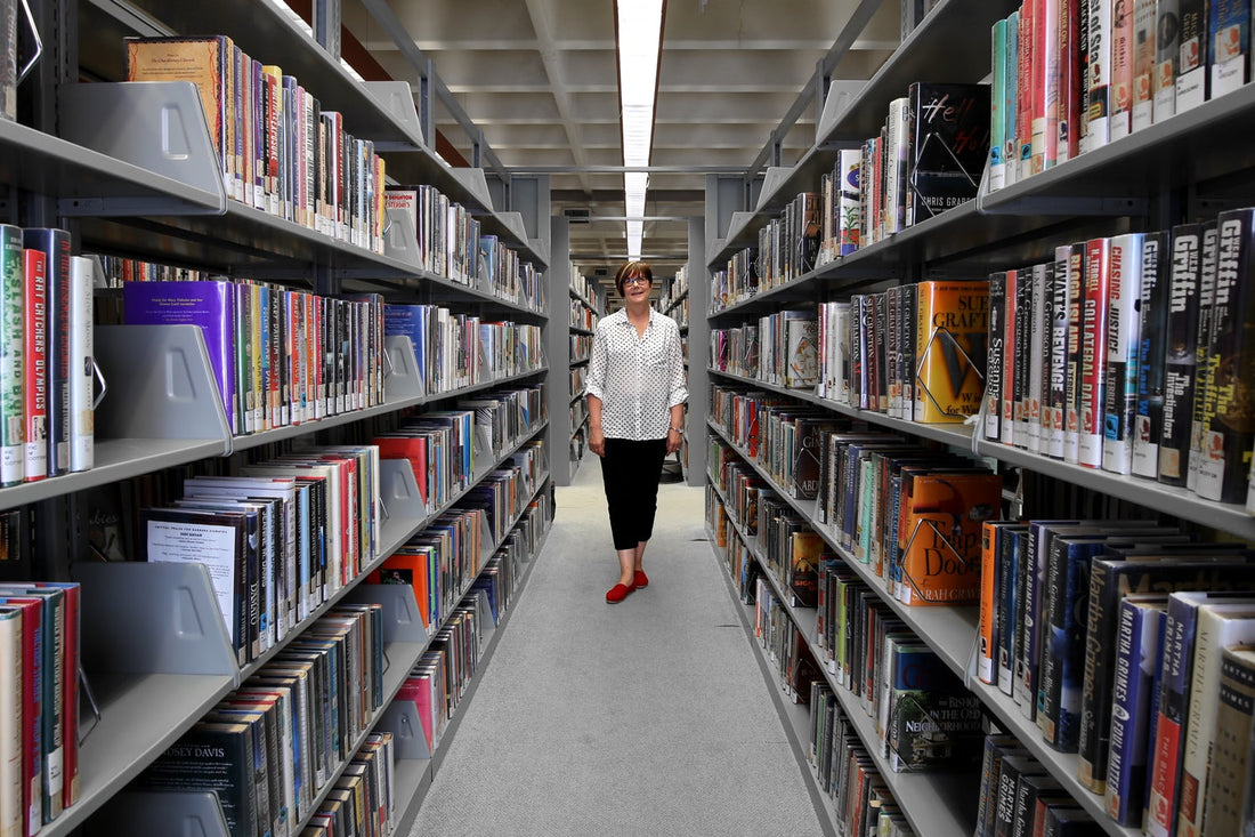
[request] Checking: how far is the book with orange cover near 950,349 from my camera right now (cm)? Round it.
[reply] Looks like 168 centimetres.
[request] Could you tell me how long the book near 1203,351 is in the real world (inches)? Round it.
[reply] It's 10 inches long.
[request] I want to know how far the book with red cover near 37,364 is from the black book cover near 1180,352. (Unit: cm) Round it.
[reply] Best guess: 119 centimetres.
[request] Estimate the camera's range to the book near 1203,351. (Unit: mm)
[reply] Close to 990 millimetres.
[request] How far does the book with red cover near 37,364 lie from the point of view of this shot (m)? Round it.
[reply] 1.09 metres or so.
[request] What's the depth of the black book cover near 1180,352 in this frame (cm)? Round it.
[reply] 102 centimetres.
